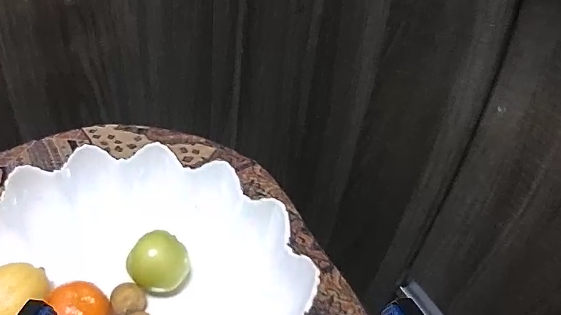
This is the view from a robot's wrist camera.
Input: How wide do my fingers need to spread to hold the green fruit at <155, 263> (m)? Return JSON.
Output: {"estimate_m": 0.045}
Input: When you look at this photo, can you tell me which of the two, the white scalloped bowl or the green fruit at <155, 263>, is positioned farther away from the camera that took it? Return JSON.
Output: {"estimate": "white scalloped bowl"}
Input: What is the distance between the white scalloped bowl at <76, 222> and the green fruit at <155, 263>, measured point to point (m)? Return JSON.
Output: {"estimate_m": 0.098}
